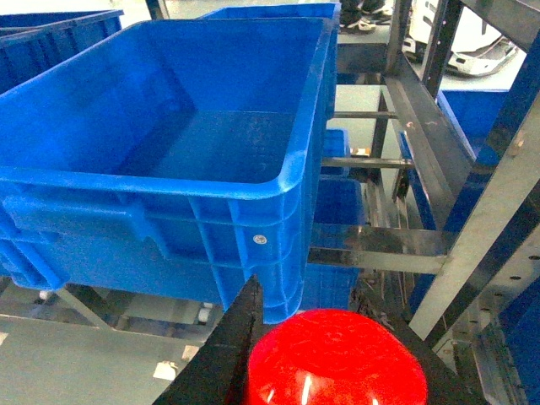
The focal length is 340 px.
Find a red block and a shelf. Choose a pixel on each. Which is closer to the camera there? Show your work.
Red block: at (333, 359), depth: about 6.2 cm
Shelf: at (472, 219), depth: about 33.1 cm
Compare the depths: 6.2 < 33.1
Answer: red block
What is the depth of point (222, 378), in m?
0.064
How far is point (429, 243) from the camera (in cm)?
39.1
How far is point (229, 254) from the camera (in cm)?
26.0
